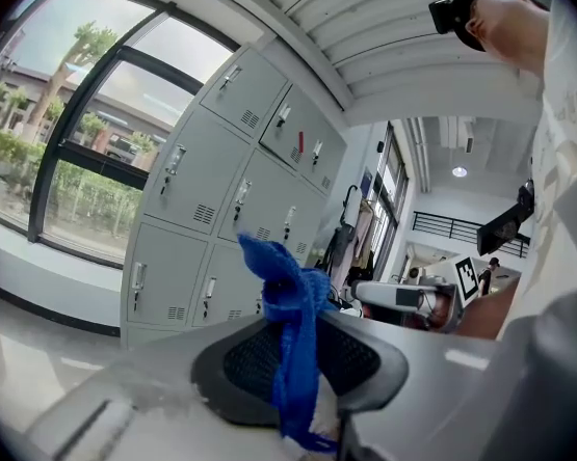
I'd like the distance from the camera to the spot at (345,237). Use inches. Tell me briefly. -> The distance between the lens and the spot at (345,237) is 60.6 in.
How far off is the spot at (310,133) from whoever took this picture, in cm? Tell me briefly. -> The estimated depth of the spot at (310,133) from the camera is 80.6 cm.
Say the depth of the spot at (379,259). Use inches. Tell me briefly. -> Seen from the camera, the spot at (379,259) lies at a depth of 157.0 in.
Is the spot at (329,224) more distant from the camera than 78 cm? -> Yes
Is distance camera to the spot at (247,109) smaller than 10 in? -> No
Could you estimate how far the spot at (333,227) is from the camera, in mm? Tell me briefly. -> The camera is separated from the spot at (333,227) by 1546 mm.
